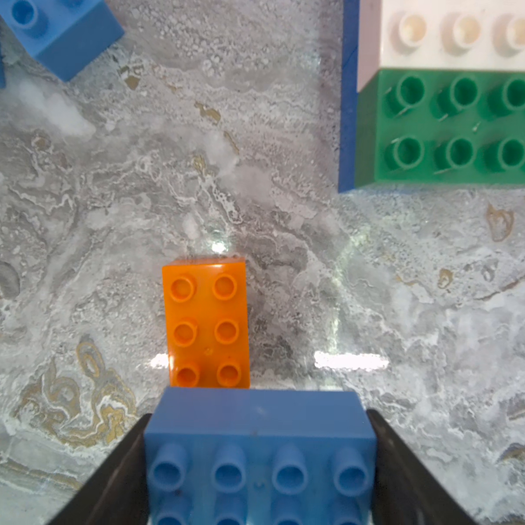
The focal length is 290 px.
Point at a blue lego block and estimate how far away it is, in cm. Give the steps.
Position in the image: (256, 456)
Edge pixels: (146, 456), (375, 456)
Span in the image = 375 − 146 = 229 px
Real span ≈ 6.1 cm
Depth = focal length × real span / span in the image = 290 × 6.1 / 229 = 7.7 cm
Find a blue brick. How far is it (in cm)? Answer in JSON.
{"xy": [64, 31], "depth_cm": 10.2}
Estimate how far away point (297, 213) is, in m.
0.131
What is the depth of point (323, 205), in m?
0.131
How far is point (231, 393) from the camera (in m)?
0.091
